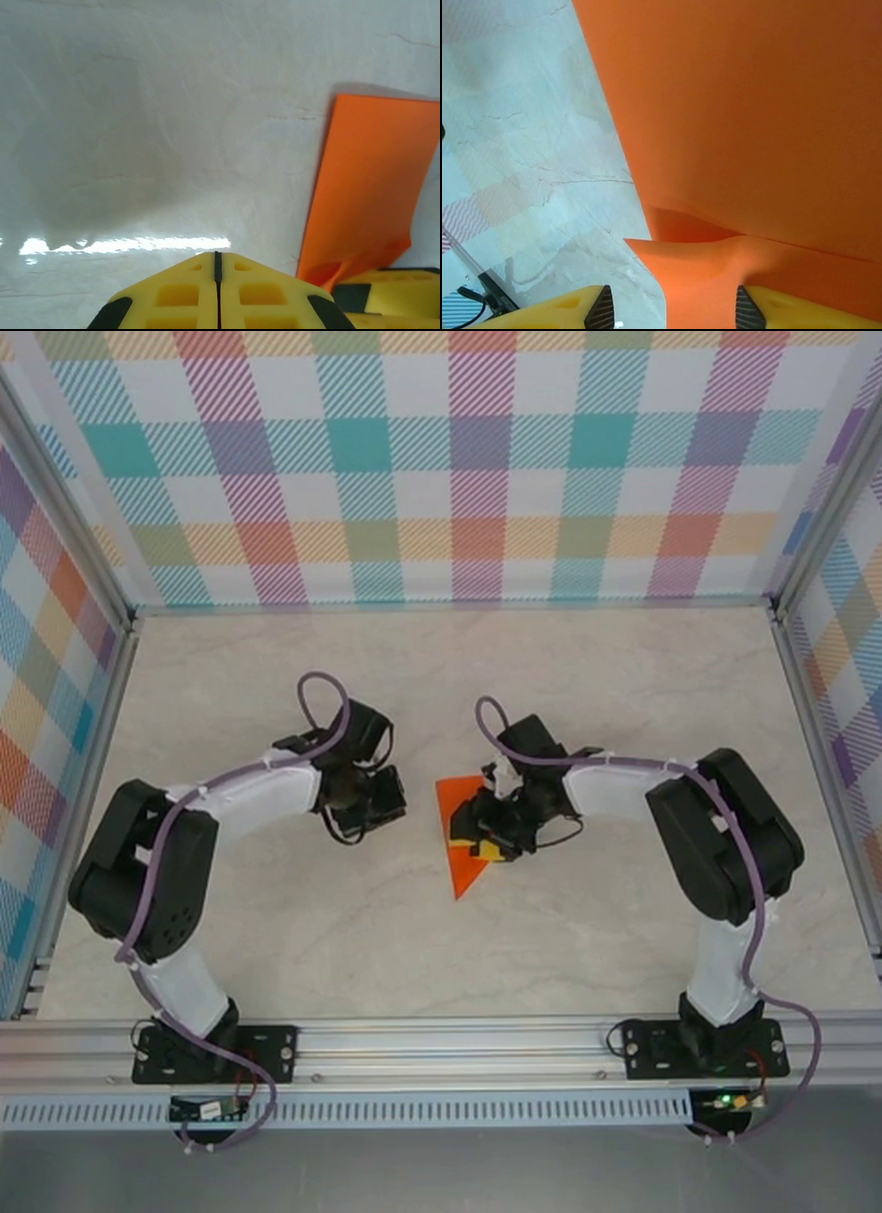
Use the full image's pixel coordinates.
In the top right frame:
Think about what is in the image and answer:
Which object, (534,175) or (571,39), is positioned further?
(534,175)

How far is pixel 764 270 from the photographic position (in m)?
0.082

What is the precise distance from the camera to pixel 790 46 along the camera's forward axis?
0.056 m

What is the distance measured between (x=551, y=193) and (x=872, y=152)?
0.137 meters

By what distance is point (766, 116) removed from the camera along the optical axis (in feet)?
0.211

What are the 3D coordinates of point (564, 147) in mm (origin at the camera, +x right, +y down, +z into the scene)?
(-37, -6, 130)

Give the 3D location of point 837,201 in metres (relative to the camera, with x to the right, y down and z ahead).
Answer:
(0.033, 0.007, 0.061)

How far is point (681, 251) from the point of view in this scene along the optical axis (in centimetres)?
9.3

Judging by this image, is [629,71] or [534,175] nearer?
[629,71]

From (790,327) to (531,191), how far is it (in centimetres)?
14.8

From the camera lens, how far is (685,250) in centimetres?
9.2

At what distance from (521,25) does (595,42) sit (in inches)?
1.51

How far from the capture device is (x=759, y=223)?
3.03 inches

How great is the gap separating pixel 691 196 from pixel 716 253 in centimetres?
1.6

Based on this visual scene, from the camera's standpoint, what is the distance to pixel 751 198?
0.248ft

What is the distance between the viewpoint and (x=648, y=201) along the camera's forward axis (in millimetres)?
106

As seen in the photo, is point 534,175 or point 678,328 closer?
point 678,328

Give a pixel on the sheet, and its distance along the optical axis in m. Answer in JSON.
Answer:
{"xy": [786, 97], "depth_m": 0.060}
